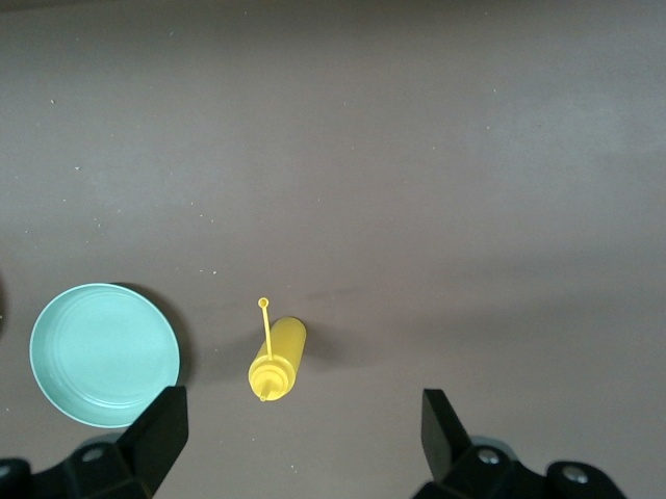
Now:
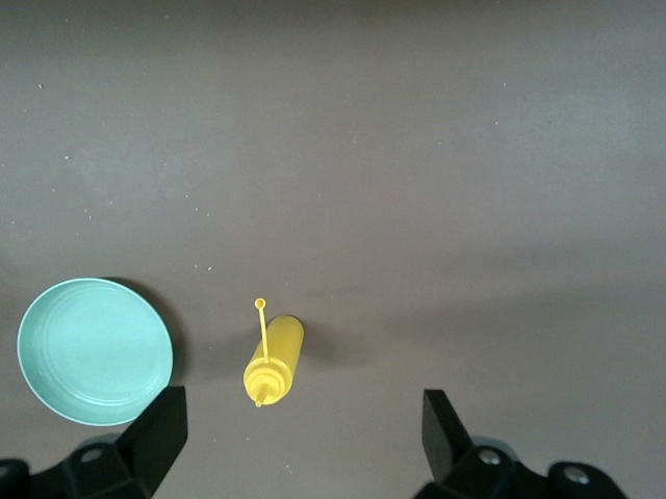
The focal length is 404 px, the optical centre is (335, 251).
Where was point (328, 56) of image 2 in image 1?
[325, 67]
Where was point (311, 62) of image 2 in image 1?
[309, 73]
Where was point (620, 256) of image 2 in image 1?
[612, 253]
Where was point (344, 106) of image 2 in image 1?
[342, 114]
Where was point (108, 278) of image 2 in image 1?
[117, 283]
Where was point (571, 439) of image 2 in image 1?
[571, 435]
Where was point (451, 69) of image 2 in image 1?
[443, 77]
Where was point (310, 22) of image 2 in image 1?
[307, 35]
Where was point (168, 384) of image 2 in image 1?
[173, 384]
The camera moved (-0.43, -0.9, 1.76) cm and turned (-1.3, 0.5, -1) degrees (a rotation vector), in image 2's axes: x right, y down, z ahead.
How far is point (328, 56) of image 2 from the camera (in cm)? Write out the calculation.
Match in image 1: (325, 67)
Lens distortion: small
Without the rotation = (325, 67) rotated by (1.3, -0.5, 1) degrees = (325, 56)
Disparity in x = 325 - 328 = -3 px, too small to triangulate
Estimated depth ≈ 47.9 cm
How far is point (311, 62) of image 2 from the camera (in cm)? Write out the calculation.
Match in image 1: (309, 73)
Lens distortion: small
Without the rotation = (309, 73) rotated by (1.3, -0.5, 1) degrees = (308, 61)
Disparity in x = 308 - 311 = -3 px, too small to triangulate
Estimated depth ≈ 48.0 cm
